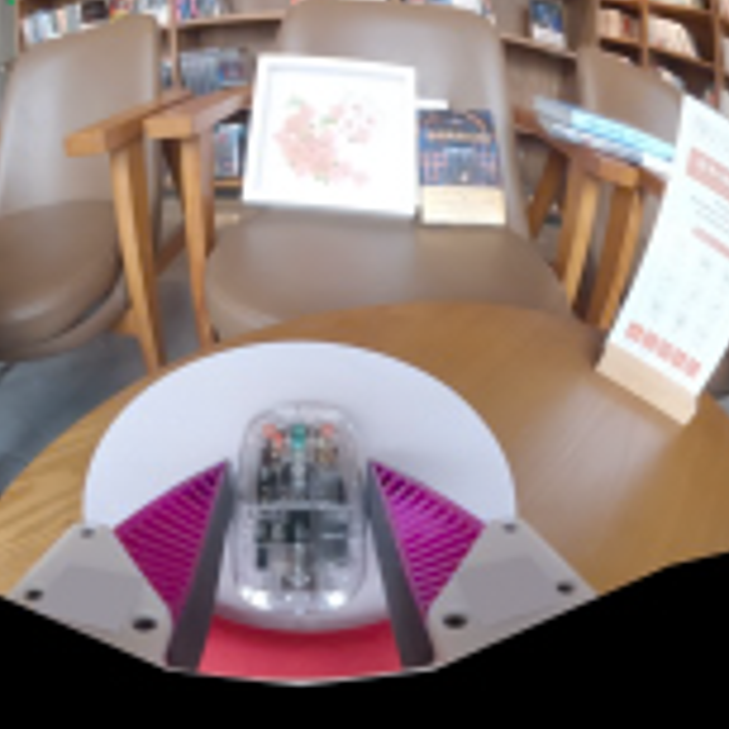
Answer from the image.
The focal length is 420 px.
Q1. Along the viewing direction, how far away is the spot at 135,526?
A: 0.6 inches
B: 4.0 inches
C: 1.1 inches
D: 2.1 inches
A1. B

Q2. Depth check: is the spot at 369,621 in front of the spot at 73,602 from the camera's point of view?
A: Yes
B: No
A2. B

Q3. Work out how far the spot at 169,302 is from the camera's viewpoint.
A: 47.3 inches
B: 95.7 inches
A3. A

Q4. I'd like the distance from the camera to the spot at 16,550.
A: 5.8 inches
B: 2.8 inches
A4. A

